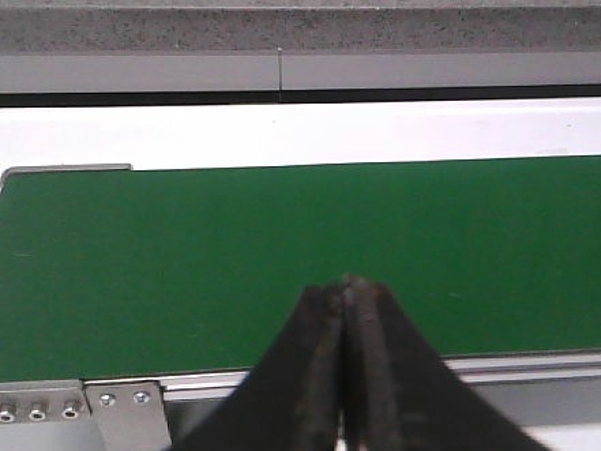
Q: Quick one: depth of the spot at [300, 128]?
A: About 22.6 inches.
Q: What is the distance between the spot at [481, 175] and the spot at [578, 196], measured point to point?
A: About 2.4 inches.
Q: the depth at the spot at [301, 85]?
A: About 23.5 inches.
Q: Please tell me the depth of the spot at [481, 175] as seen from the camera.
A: About 16.8 inches.
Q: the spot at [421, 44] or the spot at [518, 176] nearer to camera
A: The spot at [518, 176].
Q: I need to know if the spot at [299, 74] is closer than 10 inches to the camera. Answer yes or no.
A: No.
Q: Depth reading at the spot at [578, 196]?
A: About 16.2 inches.
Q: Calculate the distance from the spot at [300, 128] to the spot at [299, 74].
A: About 2.1 inches.
